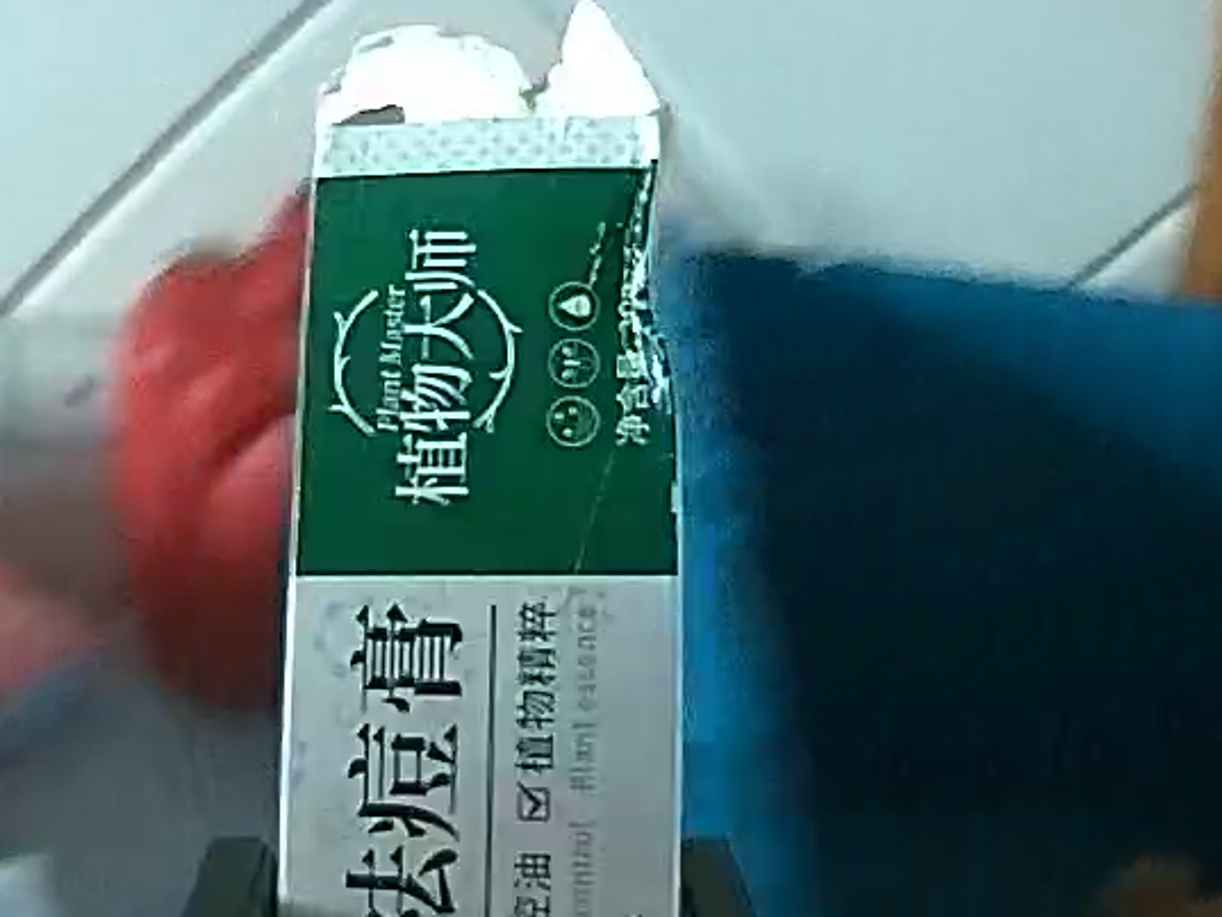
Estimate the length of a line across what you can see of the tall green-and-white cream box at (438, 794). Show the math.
Actual size: about 3.1 cm
Opposite edges: (281, 791), (676, 801)
Size in the image = sqrt((676 - 281)^2 + (801 - 791)^2) = 395 px
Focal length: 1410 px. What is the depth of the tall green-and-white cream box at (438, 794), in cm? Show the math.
Depth = focal length * actual size / size in the image = 1410 * 3.1 / 395 = 11.1 cm
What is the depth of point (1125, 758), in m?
0.672
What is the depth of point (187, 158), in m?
0.755
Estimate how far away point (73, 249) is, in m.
0.777
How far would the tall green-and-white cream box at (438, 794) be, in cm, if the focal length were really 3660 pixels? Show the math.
Depth = focal length * actual size / size in the image = 3660 * 3.1 / 395 = 28.7 cm
